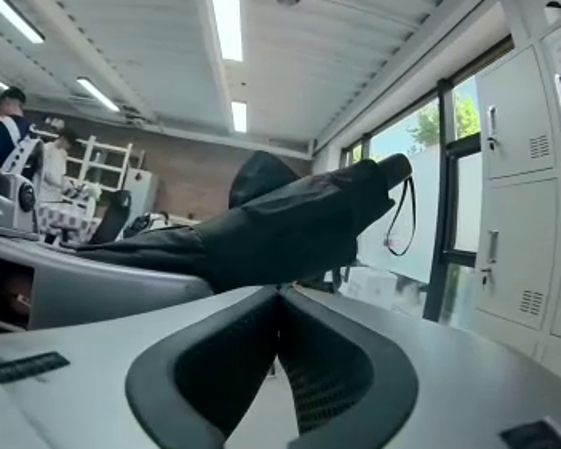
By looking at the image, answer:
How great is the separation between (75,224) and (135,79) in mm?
2452

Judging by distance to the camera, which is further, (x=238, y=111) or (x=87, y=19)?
(x=238, y=111)

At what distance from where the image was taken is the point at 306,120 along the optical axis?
3.86 m

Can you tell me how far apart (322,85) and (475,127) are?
75.01 inches

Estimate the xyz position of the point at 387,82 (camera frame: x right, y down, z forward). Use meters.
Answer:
(1.124, -1.412, 2.060)

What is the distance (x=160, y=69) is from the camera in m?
2.68

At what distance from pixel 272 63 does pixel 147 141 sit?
325.4 centimetres

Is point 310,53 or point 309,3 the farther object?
point 310,53

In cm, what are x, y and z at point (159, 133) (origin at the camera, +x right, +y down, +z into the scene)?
(-247.6, -173.6, 431.3)

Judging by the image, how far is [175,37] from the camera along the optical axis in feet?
6.62

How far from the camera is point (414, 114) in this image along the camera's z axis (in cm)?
222.7

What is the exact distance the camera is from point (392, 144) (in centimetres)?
268.5

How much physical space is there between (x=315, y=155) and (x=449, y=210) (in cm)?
351.5

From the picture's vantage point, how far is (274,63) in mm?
2342

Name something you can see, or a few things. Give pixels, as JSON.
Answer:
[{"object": "umbrella", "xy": [264, 224]}]

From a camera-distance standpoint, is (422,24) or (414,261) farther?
(414,261)

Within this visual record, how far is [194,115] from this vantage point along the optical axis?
4202 millimetres

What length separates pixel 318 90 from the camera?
9.218ft
